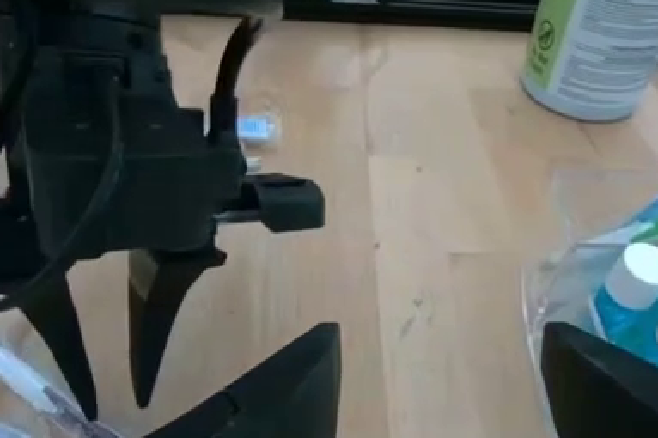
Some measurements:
Query: What is the Euclidean distance from the gripper fingertips to the station at 435,435?
A) 11.7 centimeters B) 43.4 centimeters C) 28.0 centimeters D) 18.1 centimeters
Result: D) 18.1 centimeters
